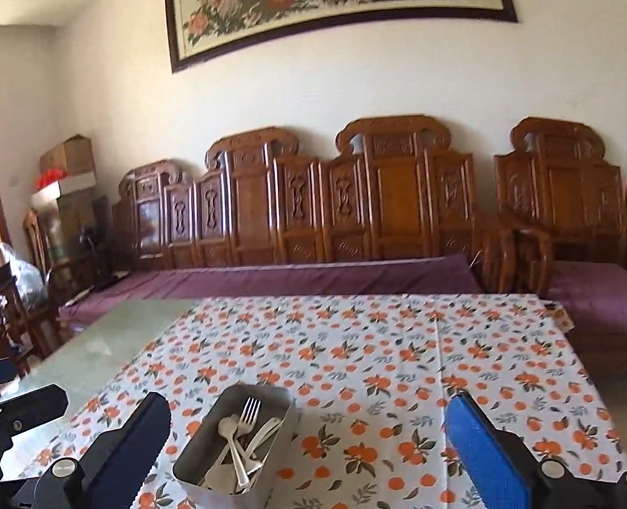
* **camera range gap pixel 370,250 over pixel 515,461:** 4.8 ft
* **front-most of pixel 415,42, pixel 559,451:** pixel 559,451
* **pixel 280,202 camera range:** 5.4 ft
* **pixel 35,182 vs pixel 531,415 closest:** pixel 531,415
